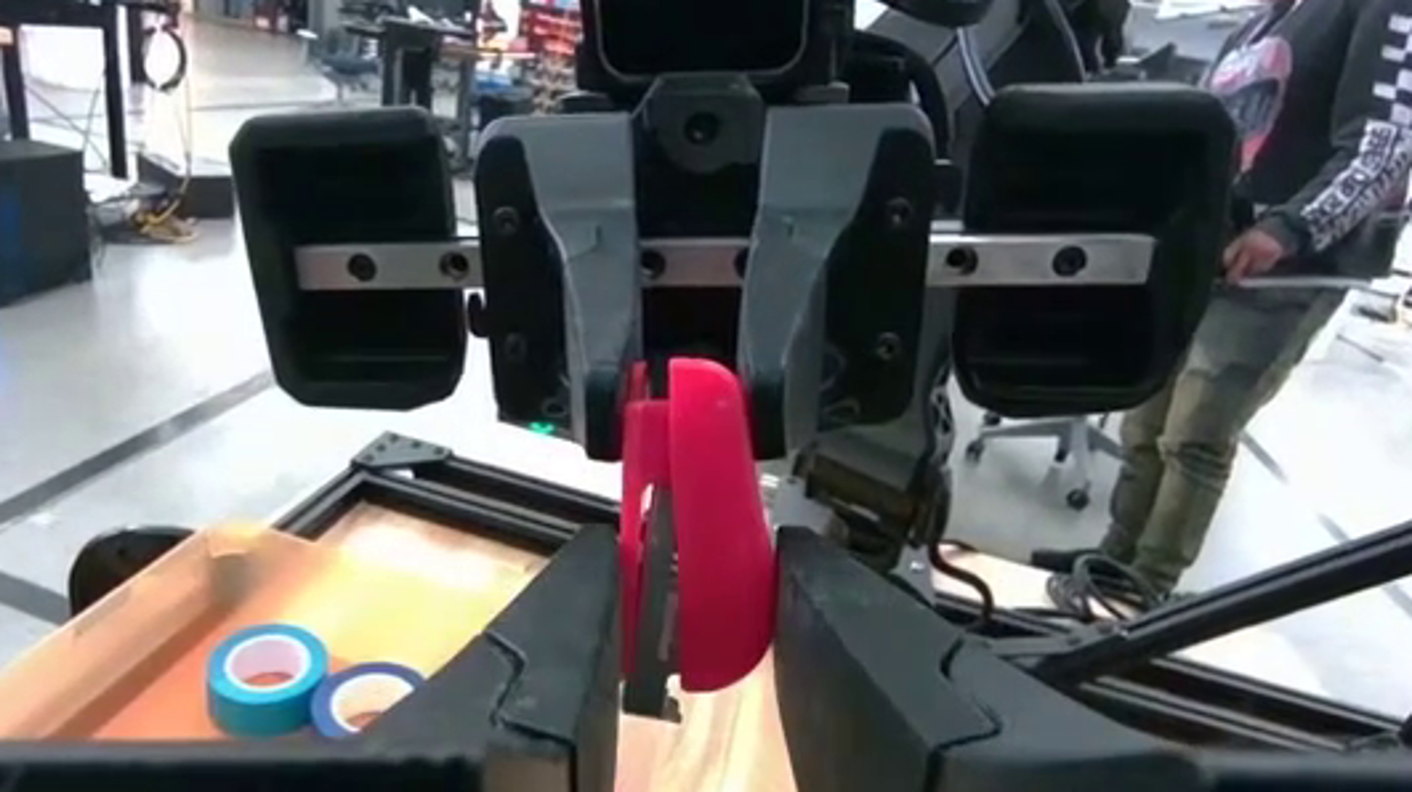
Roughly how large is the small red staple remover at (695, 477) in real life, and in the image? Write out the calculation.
Physical size ≈ 3.9 cm
Opposite edges: (692, 359), (701, 689)
Apparent size = √((701 − 692)² + (689 − 359)²) = 330 px
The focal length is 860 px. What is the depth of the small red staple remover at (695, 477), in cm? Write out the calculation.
Distance = focal length × physical size ÷ apparent size = 860 × 3.9 ÷ 330 = 10.2 cm
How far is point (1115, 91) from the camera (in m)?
0.15
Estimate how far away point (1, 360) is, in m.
2.53
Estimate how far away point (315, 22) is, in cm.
510.0
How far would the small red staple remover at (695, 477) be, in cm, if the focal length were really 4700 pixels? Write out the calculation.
Distance = focal length × physical size ÷ apparent size = 4700 × 3.9 ÷ 330 = 55.5 cm
